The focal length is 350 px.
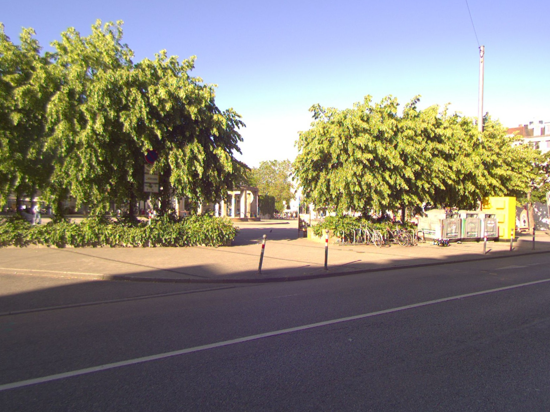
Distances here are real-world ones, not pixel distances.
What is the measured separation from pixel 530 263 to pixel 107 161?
572 inches

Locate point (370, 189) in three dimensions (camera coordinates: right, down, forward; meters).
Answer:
(4.35, -0.72, 15.85)

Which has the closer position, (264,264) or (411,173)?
(264,264)

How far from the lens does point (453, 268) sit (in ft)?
32.6

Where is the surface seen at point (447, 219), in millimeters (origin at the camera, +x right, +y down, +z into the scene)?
(8463, 644, 16934)

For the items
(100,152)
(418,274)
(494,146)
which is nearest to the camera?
(418,274)

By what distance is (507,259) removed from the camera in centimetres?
1187

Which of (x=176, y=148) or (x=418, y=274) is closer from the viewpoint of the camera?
(x=418, y=274)

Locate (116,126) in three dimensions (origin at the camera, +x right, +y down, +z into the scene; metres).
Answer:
(-5.86, -2.83, 12.92)

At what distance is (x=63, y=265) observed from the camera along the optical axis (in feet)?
29.4

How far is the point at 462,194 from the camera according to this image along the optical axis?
789 inches

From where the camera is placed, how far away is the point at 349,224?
15833 mm

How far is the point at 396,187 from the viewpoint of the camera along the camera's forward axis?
17343 mm

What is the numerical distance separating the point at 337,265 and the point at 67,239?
32.2 ft

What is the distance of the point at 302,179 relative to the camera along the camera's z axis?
17069 mm

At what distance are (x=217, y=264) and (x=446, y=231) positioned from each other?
12535mm

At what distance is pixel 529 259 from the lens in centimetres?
1176

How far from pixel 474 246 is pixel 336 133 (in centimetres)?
771

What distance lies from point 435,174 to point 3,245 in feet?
62.1

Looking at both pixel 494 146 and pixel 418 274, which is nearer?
pixel 418 274

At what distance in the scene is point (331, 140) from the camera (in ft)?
53.8

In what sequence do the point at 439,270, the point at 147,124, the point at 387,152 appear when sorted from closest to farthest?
the point at 439,270, the point at 147,124, the point at 387,152

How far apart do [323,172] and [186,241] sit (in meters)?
7.07
